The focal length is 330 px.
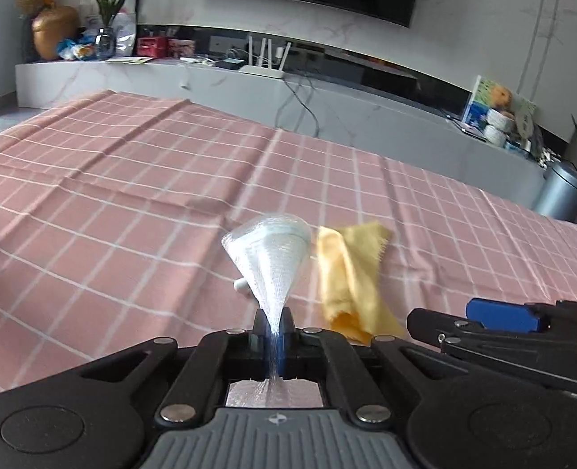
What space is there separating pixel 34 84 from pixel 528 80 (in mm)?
2826

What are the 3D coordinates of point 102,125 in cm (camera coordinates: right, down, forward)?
(-27.4, -16.2, 41.9)

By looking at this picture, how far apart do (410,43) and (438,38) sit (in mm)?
151

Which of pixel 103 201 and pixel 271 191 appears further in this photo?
pixel 271 191

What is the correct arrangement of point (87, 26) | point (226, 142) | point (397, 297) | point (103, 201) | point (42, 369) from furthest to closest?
point (87, 26) → point (226, 142) → point (103, 201) → point (397, 297) → point (42, 369)

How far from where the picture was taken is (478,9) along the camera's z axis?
3.787ft

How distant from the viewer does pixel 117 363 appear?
7.5cm

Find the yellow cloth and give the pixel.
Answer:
(349, 274)

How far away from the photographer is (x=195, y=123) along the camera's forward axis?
0.474m

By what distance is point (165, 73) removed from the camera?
1.368 m

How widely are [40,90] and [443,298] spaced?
222.7 centimetres

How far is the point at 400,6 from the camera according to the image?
1.173 meters

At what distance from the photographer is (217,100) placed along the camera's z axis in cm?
141.9

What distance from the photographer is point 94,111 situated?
1.524 ft

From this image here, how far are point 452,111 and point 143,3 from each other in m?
1.770

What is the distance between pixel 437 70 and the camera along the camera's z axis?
1.397 metres

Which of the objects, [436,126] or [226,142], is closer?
[226,142]

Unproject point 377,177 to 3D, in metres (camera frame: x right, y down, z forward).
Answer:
(0.118, -0.076, 0.430)

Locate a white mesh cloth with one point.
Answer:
(271, 256)
